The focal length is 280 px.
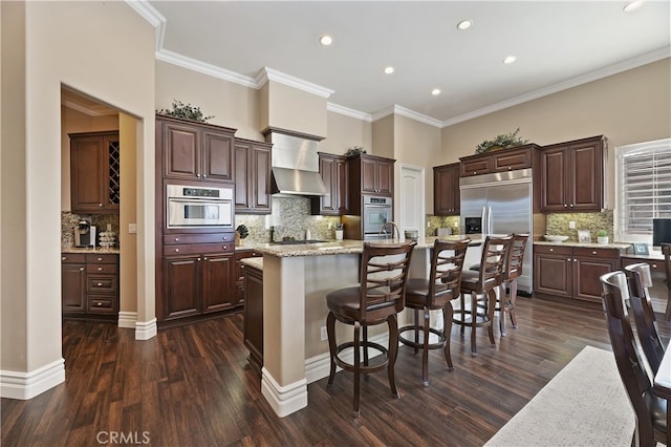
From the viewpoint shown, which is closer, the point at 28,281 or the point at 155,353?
the point at 28,281

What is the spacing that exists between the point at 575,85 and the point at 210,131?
5.97 meters

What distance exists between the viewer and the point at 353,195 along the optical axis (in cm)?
564

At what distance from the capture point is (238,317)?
12.6 feet

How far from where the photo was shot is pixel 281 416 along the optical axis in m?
1.87

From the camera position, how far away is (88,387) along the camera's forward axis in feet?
7.17

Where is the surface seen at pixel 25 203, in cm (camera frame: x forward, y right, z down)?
(215, -236, -16)

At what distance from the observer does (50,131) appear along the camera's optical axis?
2.29m

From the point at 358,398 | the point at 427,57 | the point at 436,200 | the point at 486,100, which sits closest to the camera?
the point at 358,398

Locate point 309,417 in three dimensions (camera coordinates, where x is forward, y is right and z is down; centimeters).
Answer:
(187, -17, 128)

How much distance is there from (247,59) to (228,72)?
537 millimetres

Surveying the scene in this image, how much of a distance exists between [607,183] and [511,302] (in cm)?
292

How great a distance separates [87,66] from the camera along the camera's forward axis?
2.60 meters

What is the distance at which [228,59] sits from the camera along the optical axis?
4164 millimetres

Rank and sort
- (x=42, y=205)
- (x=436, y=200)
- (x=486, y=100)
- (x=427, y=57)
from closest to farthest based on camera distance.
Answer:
(x=42, y=205), (x=427, y=57), (x=486, y=100), (x=436, y=200)

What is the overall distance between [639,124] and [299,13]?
16.8 ft

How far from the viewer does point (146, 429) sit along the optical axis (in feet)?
5.73

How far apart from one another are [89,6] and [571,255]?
6.69 m

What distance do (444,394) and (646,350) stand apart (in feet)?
4.17

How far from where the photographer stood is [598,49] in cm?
397

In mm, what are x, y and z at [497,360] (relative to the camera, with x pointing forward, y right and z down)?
(2586, 1485, 1254)

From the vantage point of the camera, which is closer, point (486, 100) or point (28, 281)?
point (28, 281)

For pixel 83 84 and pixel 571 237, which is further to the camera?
pixel 571 237
